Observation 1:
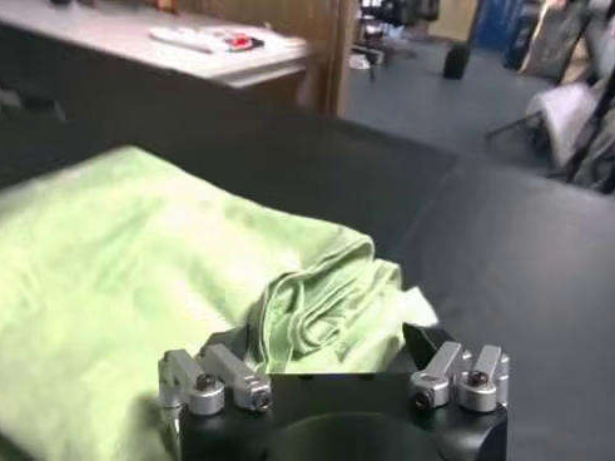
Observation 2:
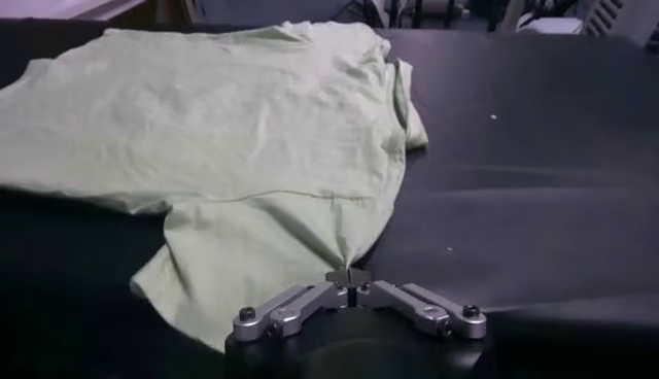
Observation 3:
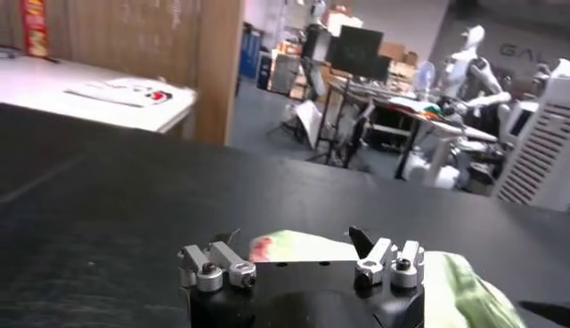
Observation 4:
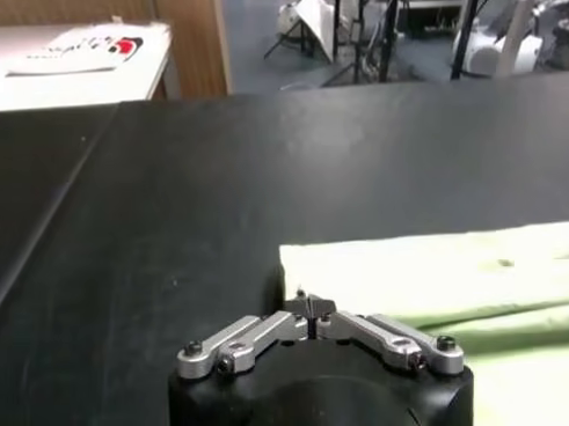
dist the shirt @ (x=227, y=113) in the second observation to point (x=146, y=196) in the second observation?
Roughly 0.155 m in a straight line.

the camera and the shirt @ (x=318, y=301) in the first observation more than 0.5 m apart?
no

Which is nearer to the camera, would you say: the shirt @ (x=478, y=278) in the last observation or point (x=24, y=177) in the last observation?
That would be the shirt @ (x=478, y=278) in the last observation.

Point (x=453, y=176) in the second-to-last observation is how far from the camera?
It's roughly 2.709 m from the lens.

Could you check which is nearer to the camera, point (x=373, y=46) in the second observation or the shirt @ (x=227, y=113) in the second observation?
Pretty sure it's the shirt @ (x=227, y=113) in the second observation.

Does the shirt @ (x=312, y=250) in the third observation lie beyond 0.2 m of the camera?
yes

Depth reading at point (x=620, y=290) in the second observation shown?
I'd say 0.252 m.

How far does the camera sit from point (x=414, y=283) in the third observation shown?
0.159 m from the camera.

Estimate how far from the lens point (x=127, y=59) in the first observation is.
Looks like 0.751 m.

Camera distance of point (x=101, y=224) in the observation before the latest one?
Close to 0.324 m.

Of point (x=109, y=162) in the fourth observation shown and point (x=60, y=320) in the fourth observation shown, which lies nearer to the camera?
Point (x=60, y=320) in the fourth observation shown is closer to the camera.

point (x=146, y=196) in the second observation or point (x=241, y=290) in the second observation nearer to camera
Point (x=241, y=290) in the second observation, by the look of it.

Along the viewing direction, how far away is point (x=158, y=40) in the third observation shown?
About 1.249 m.

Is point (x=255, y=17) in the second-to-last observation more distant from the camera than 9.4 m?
no

